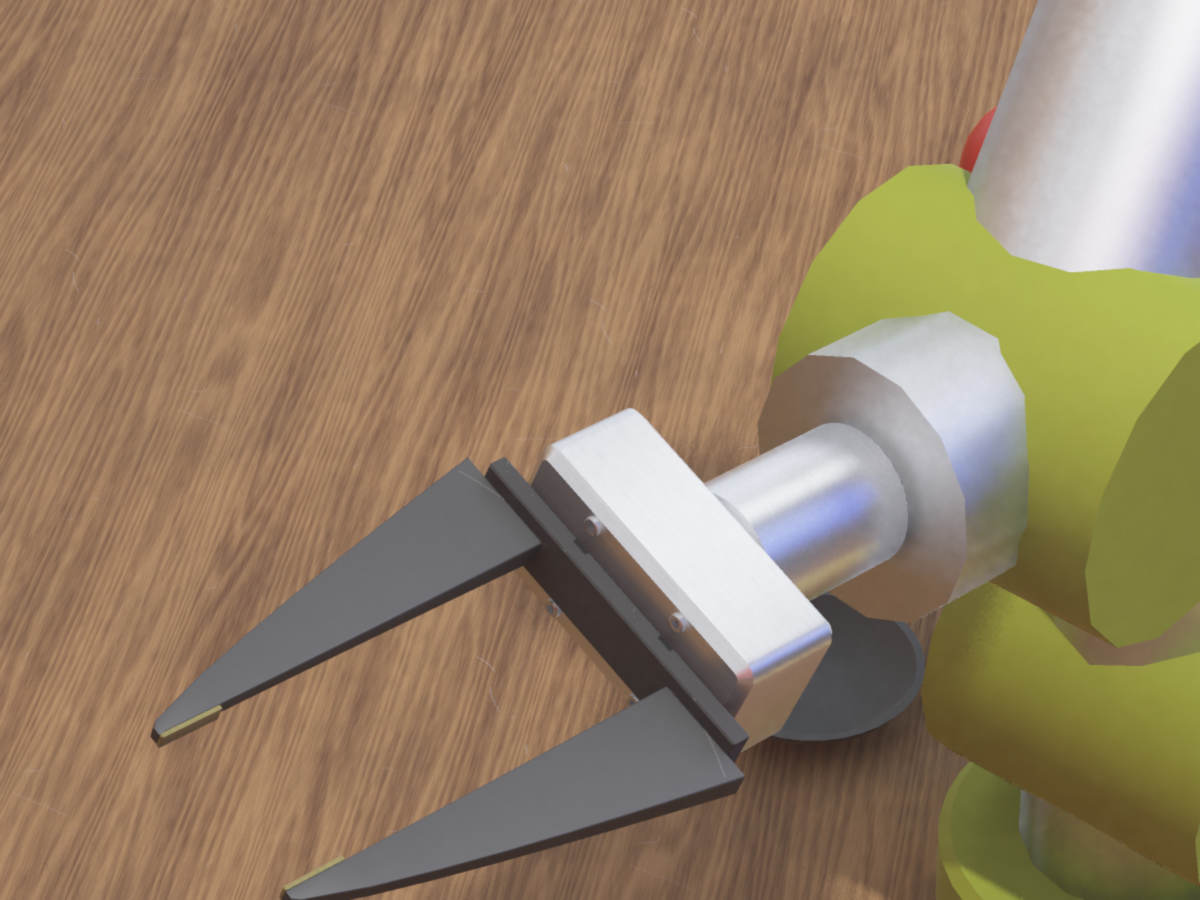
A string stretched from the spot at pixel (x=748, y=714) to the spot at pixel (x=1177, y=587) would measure 0.16 m.
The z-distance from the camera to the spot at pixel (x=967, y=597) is 1.32 m.
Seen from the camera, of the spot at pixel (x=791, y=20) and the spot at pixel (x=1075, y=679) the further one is the spot at pixel (x=791, y=20).
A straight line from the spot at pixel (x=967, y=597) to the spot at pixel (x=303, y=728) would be 0.28 m long.
